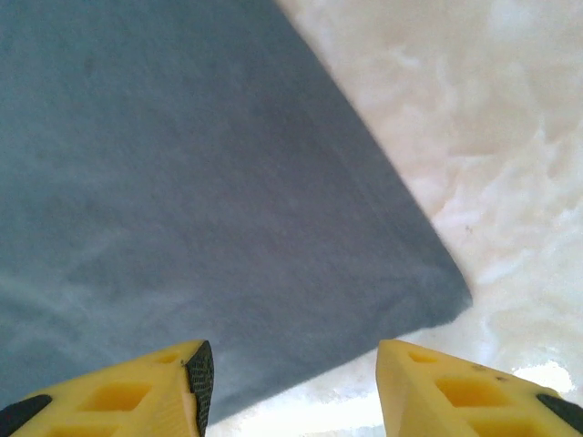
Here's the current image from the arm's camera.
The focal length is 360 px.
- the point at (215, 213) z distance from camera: 22.8 centimeters
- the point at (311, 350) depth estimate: 21.5 centimeters
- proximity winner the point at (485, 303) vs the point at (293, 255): The point at (485, 303)
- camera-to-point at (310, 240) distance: 21.1 centimeters
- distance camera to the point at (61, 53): 25.6 centimeters
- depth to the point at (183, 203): 23.4 centimeters
